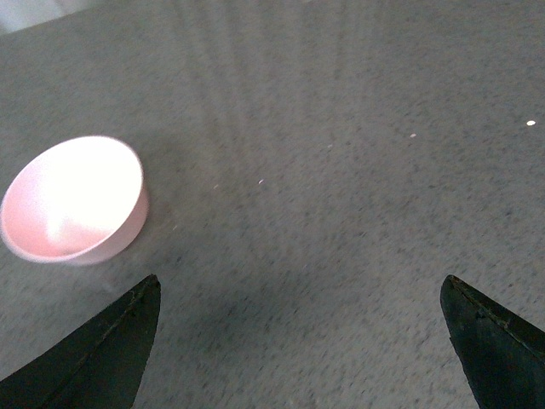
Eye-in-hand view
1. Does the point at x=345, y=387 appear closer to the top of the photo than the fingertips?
No.
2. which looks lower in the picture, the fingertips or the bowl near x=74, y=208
In the picture, the fingertips appear lower than the bowl near x=74, y=208.
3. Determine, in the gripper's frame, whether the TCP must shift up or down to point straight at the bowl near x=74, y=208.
It's down in the gripper's frame.
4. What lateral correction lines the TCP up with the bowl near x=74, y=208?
About 19.0 cm left, I think.
